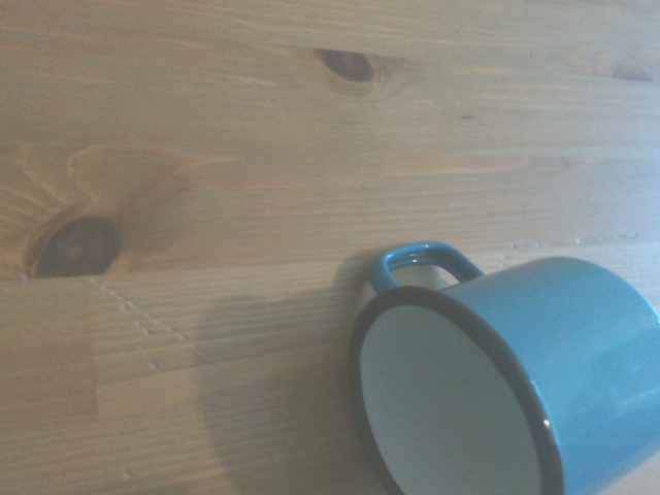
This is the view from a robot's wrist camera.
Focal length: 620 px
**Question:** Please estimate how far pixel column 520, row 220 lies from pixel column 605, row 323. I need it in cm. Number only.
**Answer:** 11

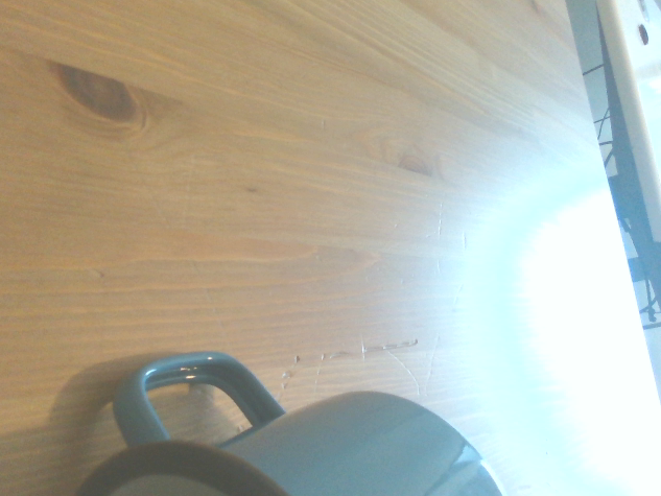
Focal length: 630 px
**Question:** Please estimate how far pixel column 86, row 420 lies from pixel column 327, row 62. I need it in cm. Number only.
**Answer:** 19

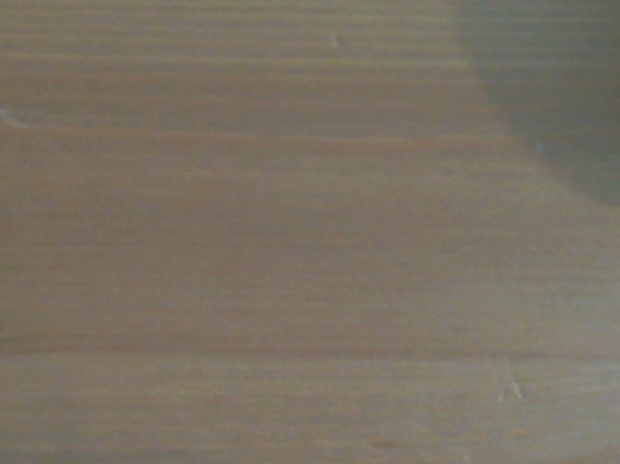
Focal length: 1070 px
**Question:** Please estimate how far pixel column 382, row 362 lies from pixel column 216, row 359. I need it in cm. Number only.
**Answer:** 4

